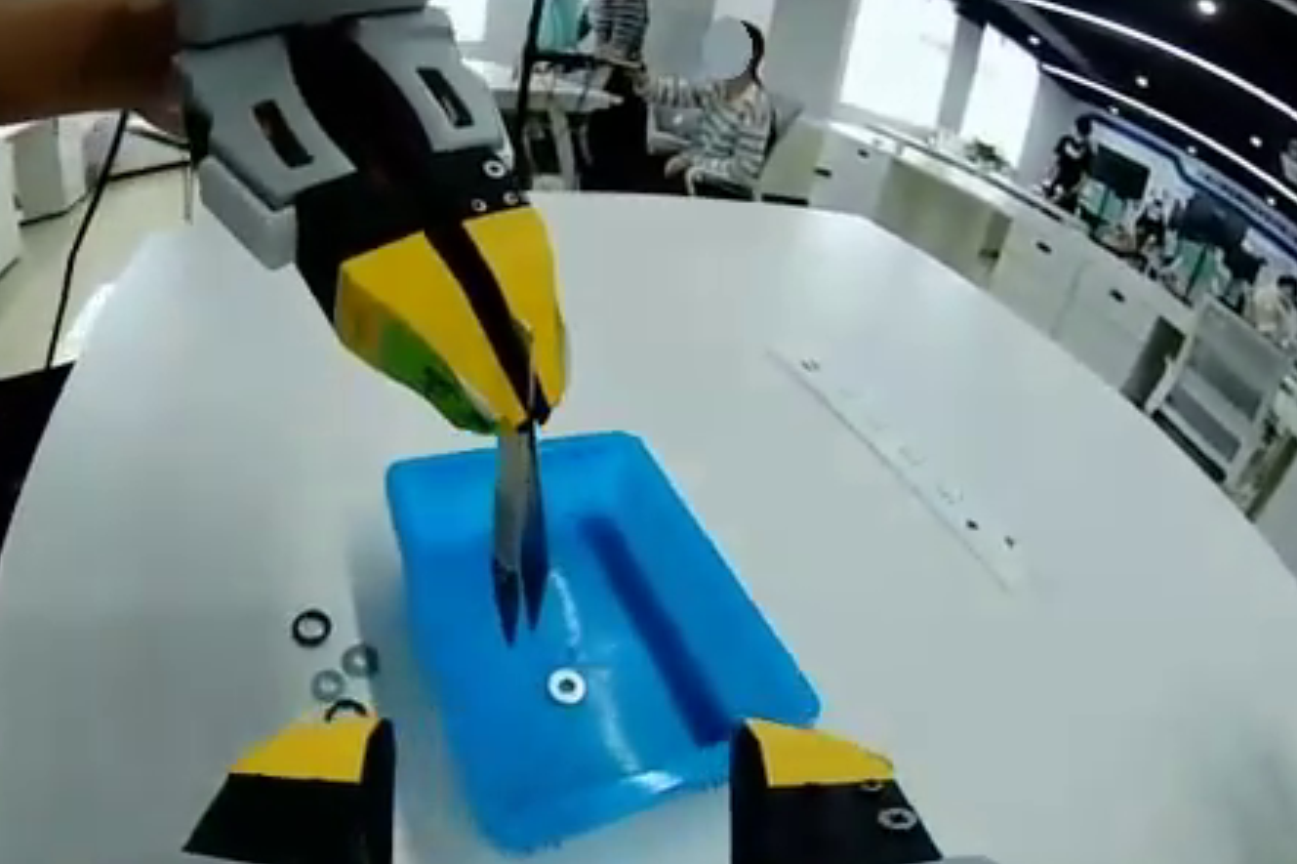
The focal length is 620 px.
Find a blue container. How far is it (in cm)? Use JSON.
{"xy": [677, 657], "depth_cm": 25.7}
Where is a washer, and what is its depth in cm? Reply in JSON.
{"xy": [569, 686], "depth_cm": 24.5}
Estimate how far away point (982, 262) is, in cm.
277.1
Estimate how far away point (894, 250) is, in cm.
90.5
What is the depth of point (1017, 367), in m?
0.604
